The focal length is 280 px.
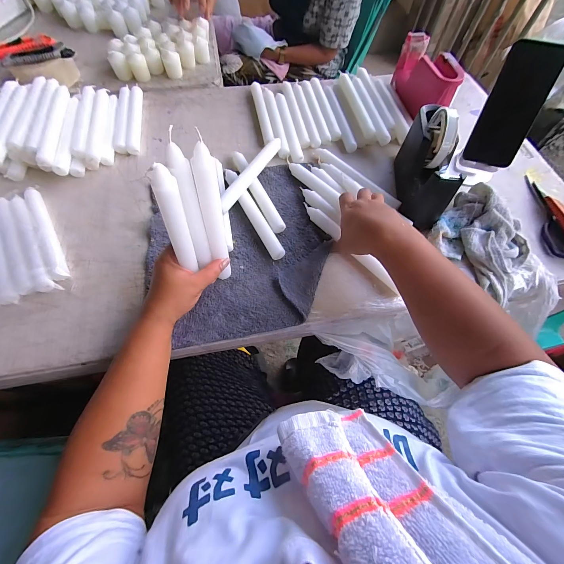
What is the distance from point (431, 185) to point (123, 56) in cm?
69.5

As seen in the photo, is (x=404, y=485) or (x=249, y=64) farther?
(x=249, y=64)

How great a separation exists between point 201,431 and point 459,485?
1.195 feet

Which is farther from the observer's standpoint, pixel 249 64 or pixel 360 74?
pixel 249 64

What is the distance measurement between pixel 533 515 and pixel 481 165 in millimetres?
494

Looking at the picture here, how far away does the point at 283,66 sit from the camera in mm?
1015

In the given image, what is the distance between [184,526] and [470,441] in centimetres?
23.0

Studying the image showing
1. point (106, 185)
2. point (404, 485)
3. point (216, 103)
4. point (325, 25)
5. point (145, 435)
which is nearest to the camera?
point (404, 485)

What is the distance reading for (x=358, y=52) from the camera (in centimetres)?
104.0

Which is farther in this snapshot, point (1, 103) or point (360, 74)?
point (360, 74)

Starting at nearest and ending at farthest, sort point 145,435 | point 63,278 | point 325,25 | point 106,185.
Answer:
point 145,435 → point 63,278 → point 106,185 → point 325,25

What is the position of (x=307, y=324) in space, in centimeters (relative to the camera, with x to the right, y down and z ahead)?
(3.6, 6.0, 39.2)

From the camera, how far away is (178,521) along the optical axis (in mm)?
217

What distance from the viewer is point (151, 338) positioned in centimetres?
32.7

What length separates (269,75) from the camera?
3.321 feet

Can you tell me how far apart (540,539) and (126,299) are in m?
0.447

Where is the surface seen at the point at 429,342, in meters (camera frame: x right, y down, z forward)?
(0.173, 0.071, 0.329)

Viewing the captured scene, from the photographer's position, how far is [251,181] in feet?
1.570

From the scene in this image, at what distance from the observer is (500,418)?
23.3cm

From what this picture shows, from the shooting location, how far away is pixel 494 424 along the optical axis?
23.1cm

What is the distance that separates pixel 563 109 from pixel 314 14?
1.393 meters

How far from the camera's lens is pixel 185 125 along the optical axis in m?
0.585

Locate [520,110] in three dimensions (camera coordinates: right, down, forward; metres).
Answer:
(0.367, -0.264, 0.430)
